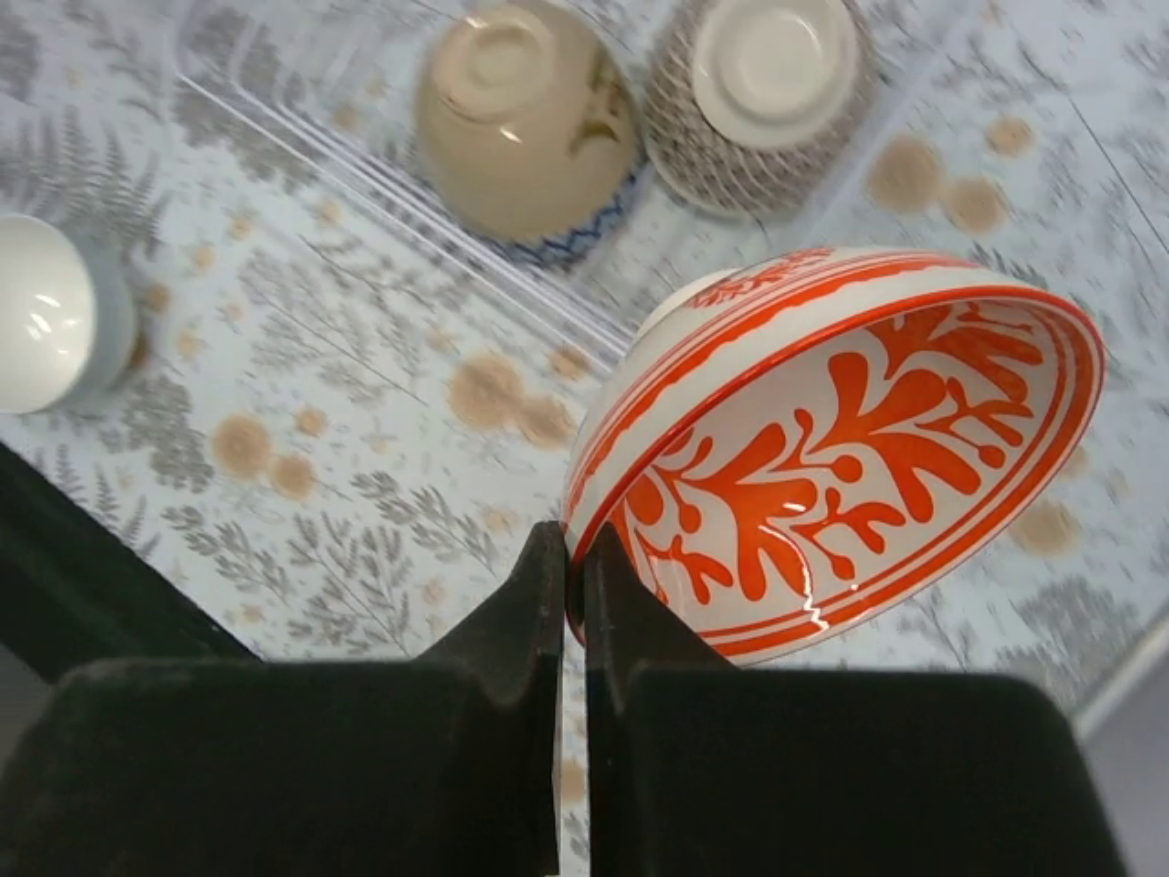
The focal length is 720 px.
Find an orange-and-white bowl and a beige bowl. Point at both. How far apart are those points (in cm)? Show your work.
Orange-and-white bowl: pixel (833, 421), depth ≈ 16.9 cm
Beige bowl: pixel (525, 108), depth ≈ 31.8 cm
Difference in the image plane ≈ 16.8 cm
Depth difference = 31.8 − 16.9 = 14.9 cm
Distance = √(difference in the image plane² + depth difference²) = √(16.8² + 14.9²) = 22.5 cm
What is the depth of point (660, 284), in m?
0.414
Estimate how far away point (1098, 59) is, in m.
0.367
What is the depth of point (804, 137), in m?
0.324
